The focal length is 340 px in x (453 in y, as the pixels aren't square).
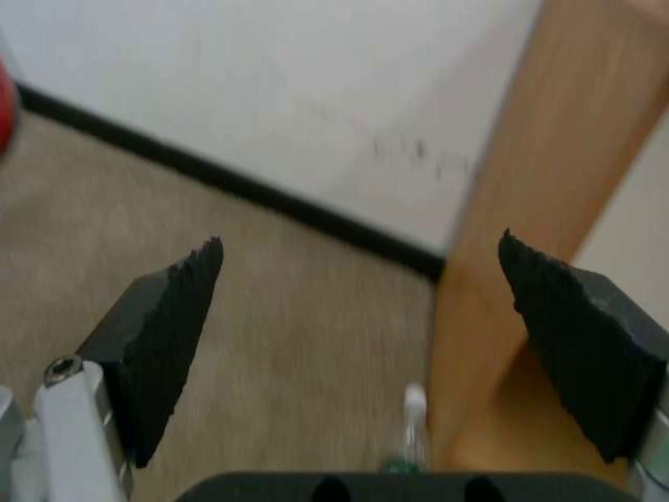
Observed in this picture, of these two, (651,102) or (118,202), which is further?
(118,202)

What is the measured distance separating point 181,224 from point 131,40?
0.958ft

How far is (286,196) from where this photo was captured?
0.731 metres

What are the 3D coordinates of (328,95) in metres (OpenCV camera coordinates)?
(-0.013, -0.213, 0.611)

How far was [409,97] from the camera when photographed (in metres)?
0.574

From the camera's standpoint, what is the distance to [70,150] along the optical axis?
0.724m

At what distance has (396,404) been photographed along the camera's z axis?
520mm

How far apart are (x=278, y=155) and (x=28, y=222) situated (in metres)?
0.456

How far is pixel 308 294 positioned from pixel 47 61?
708mm

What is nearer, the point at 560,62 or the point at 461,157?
the point at 560,62

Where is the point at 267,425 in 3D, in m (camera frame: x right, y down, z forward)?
(-0.095, 0.182, 0.474)

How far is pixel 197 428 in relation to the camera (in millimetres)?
457

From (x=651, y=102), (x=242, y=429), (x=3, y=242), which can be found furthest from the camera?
(x=3, y=242)

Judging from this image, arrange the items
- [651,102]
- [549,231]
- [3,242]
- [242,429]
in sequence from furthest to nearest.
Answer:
[3,242] > [242,429] > [549,231] > [651,102]

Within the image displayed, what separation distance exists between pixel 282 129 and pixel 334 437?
1.436 feet

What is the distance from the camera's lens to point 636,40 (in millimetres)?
235

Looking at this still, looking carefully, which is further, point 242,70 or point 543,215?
point 242,70

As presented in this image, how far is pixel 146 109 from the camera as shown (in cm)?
73.7

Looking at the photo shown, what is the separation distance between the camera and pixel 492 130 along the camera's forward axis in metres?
0.562

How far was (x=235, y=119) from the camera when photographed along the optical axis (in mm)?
689

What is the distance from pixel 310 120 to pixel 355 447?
17.18 inches

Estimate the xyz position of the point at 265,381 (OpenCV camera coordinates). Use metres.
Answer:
(-0.105, 0.145, 0.507)

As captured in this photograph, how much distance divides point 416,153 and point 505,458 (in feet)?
1.280
